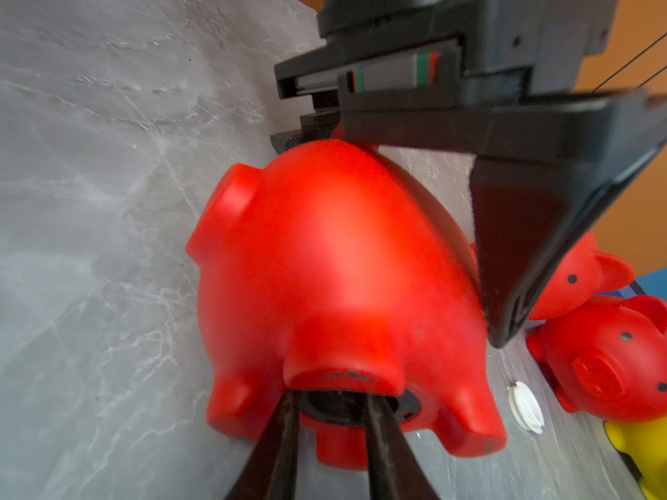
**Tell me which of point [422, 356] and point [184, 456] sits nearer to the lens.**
point [422, 356]

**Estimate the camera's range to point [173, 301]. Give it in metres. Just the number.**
0.130

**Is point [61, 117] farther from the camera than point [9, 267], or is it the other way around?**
point [61, 117]

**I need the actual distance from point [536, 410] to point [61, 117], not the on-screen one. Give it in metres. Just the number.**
0.377

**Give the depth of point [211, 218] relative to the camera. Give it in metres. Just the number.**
0.086

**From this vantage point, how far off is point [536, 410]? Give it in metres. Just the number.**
0.240

